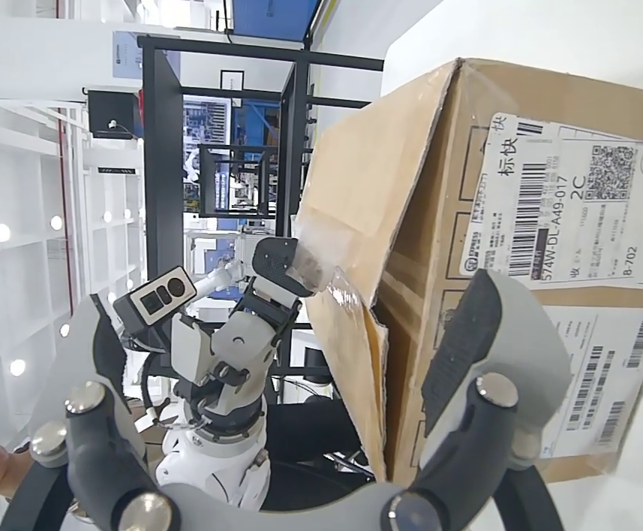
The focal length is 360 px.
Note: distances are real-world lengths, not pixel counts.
As the crow flies, the spot at pixel 379,143 to the spot at pixel 604,387 is 7.9 inches.
A straight line from the spot at pixel 540,508 to the spot at pixel 628,193 would be 7.1 inches long.
Comparing the spot at pixel 628,193 and the spot at pixel 604,387, the smaller distance from the camera belongs to the spot at pixel 628,193.
Looking through the camera, the spot at pixel 495,410 is about 2.9 inches away.
In this image, the depth of the spot at pixel 540,508 is roughly 2.9 inches.
The nearer to the camera, of the spot at pixel 379,143 and the spot at pixel 575,233, is the spot at pixel 575,233.
The z-distance from the camera to the spot at pixel 465,265 is 7.2 inches.
The segment joining the spot at pixel 575,233 and the spot at pixel 465,265 has a length of 2.4 inches.
